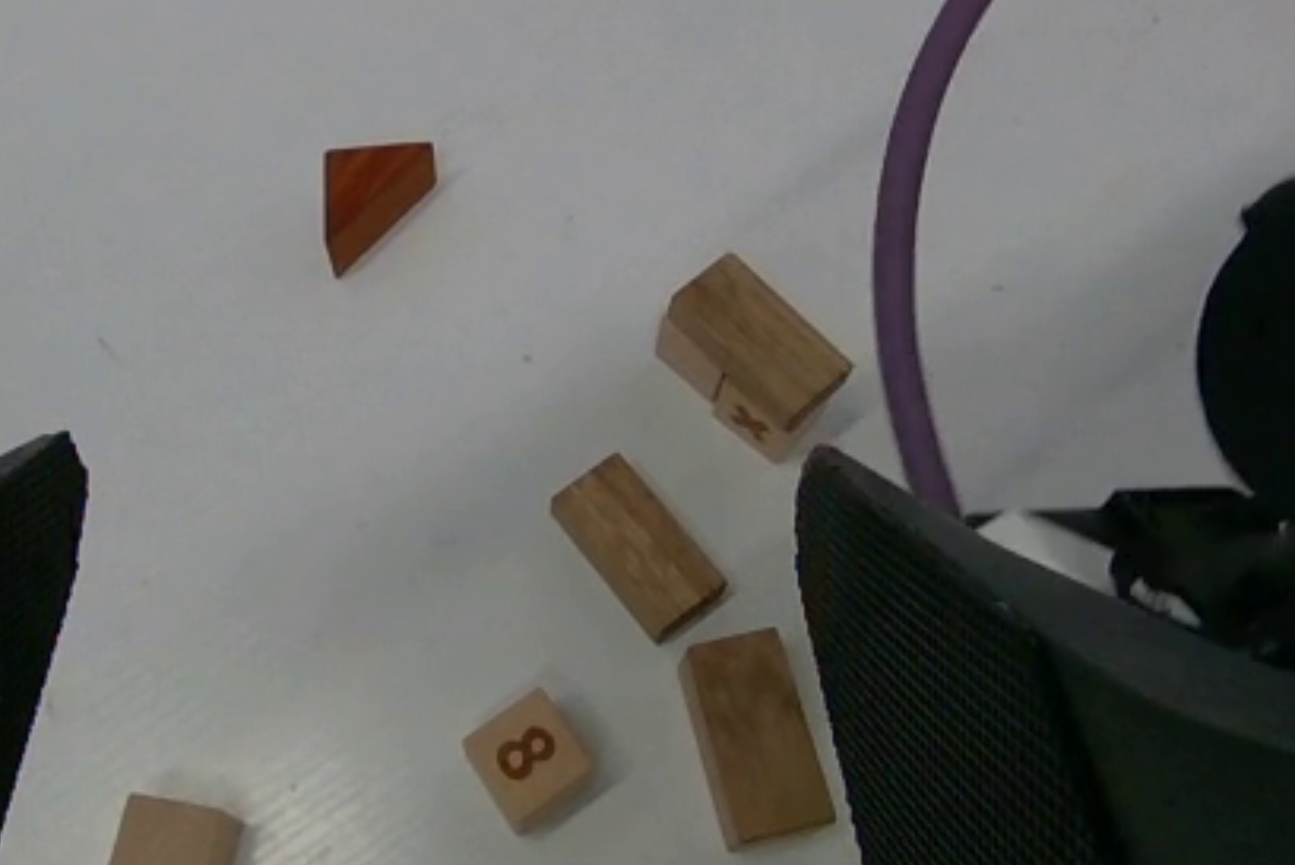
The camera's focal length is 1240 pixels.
For the small plain block at x=530, y=755, the width is 3.1 centimetres.
The camera sees the small square block at x=178, y=850 at a depth of 36.5 centimetres.
The vector from the small square block at x=178, y=850 to the small plain block at x=530, y=755 has a length of 10.8 centimetres.
